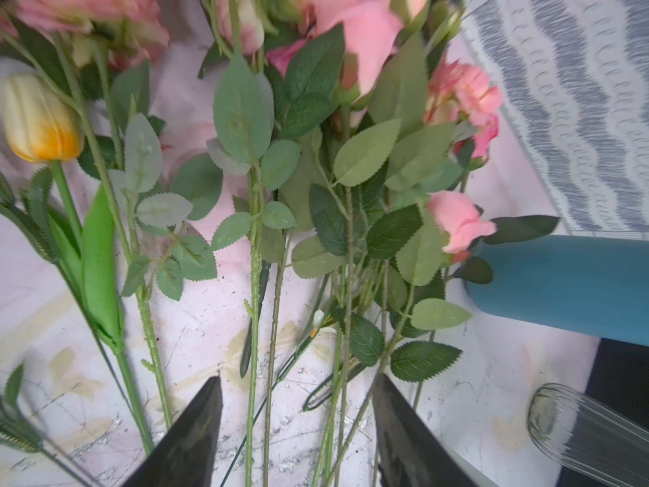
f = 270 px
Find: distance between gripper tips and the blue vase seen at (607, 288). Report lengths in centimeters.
29.8 centimeters.
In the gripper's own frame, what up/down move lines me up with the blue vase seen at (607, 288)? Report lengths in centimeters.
5.4 centimeters down.
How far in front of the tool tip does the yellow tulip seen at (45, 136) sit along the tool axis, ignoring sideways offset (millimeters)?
91 millimeters.
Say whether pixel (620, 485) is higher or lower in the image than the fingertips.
Lower.
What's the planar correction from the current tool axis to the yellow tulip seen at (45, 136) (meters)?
0.135 meters left, then 0.067 meters up.
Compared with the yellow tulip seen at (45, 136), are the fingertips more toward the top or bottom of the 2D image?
Bottom.
